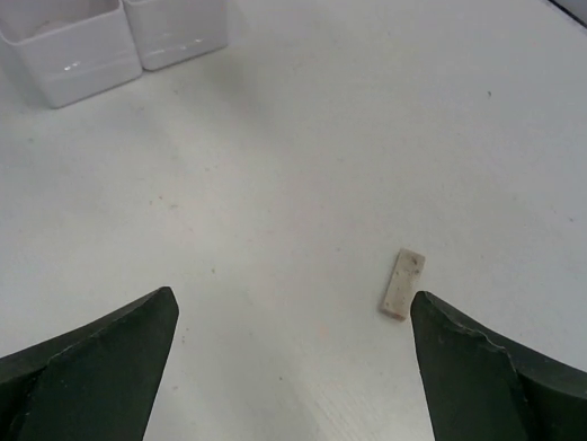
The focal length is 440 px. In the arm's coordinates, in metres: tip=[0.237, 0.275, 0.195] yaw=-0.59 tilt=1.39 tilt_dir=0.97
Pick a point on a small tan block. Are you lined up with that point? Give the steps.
Small tan block: pixel (409, 262)
Where the gripper would land if it went straight down: (281, 399)
Gap right in the image ≈ 0.096 m
Gap up in the image ≈ 0.103 m
Image right, in the arm's axes = (cos(yaw), sin(yaw)) = (cos(-0.59), sin(-0.59)) = (0.831, -0.556)
Image up, in the arm's axes = (-sin(yaw), cos(yaw)) = (0.556, 0.831)
Move = gap right × image right + gap up × image up = 0.096 × (0.831, -0.556) + 0.103 × (0.556, 0.831) = (0.137, 0.032) m
Goal = tip + move = (0.237, 0.275) + (0.137, 0.032) = (0.374, 0.307) m
Length of the move = √(0.137² + 0.032²) = 0.141 m
Lined up (within 0.02 m)? 0.141 ≥ 0.02, so no
